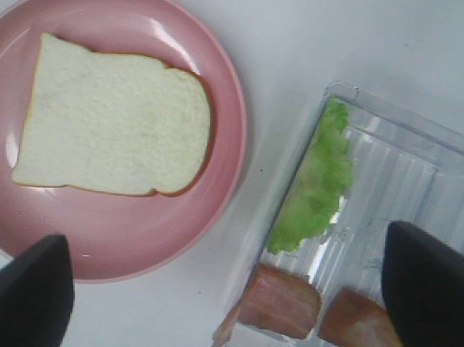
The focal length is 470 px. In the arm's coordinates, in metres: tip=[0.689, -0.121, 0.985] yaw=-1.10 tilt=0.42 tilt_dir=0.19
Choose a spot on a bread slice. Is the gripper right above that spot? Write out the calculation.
Bread slice: at (117, 123)
Going straight down, the gripper lands at: (175, 194)
Gap right in the picture ≈ -0.041 m
Gap up in the picture ≈ 0.049 m
Picture right, in the arm's axes = (cos(yaw), sin(yaw)) = (cos(-1.10), sin(-1.10)) = (0.454, -0.891)
Picture up, in the arm's axes = (-sin(yaw), cos(yaw)) = (0.891, 0.454)
Move = gap right · picture right + gap up · picture up = -0.041 · (0.454, -0.891) + 0.049 · (0.891, 0.454) = (0.025, 0.059) m
New position = tip + move = (0.689, -0.121) + (0.025, 0.059) = (0.714, -0.062) m
Length of the move = √(0.025² + 0.059²) = 0.064 m
Lined up (within 0.02 m)? 0.064 ≥ 0.02, so no
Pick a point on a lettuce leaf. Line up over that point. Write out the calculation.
Lettuce leaf: at (323, 176)
Going straight down, the gripper lands at: (175, 194)
Gap right in the picture ≈ 0.086 m
Gap up in the picture ≈ 0.016 m
Picture right, in the arm's axes = (cos(yaw), sin(yaw)) = (cos(-1.10), sin(-1.10)) = (0.454, -0.891)
Picture up, in the arm's axes = (-sin(yaw), cos(yaw)) = (0.891, 0.454)
Move = gap right · picture right + gap up · picture up = 0.086 · (0.454, -0.891) + 0.016 · (0.891, 0.454) = (0.053, -0.069) m
New position = tip + move = (0.689, -0.121) + (0.053, -0.069) = (0.742, -0.190) m
Length of the move = √(0.053² + (-0.069)²) = 0.087 m
Lined up already (within 0.02 m)? 0.087 ≥ 0.02, so no
